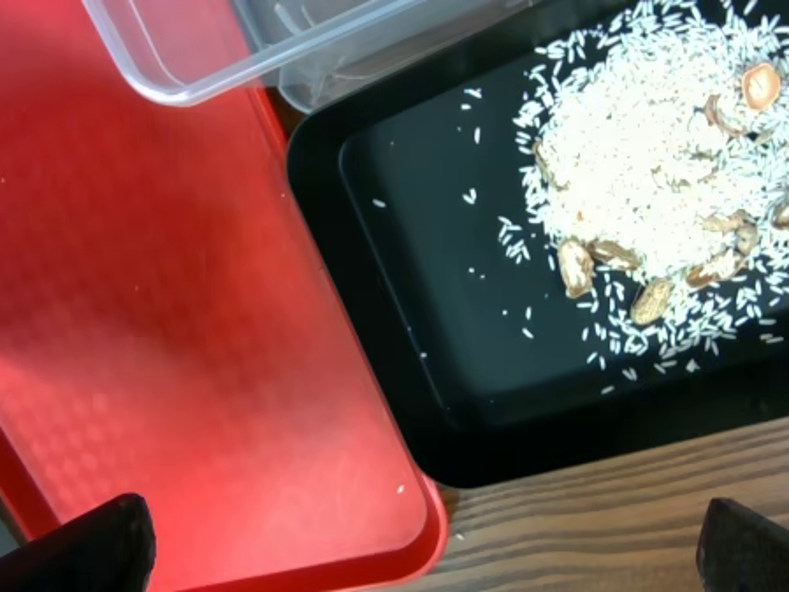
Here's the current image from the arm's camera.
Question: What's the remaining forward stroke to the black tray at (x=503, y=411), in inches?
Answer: about 7.1 in

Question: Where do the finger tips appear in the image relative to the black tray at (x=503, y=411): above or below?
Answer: below

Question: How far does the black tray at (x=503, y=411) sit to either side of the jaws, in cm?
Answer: 4.0 cm right

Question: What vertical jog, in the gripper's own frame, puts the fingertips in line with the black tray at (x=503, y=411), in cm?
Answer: 10.0 cm down

